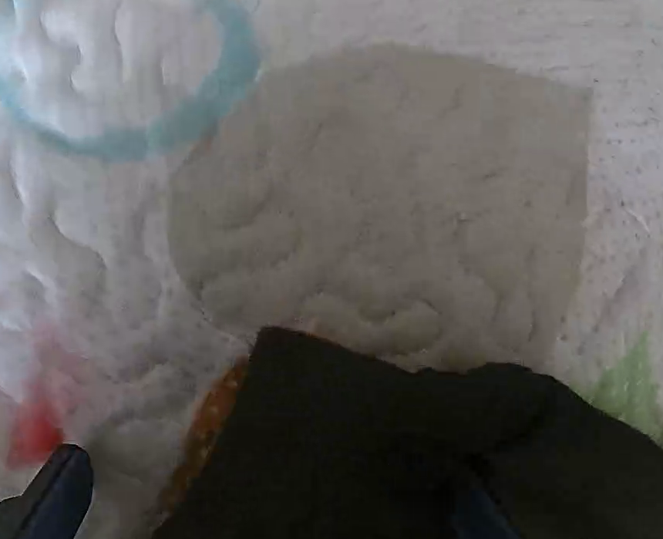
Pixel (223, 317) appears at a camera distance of 11.2 centimetres.
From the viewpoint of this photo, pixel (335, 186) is 11.6 centimetres away.
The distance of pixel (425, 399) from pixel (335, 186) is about 5.6 centimetres.
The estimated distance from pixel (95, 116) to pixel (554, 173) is 12.4 centimetres.
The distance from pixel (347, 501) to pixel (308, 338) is 4.1 centimetres.
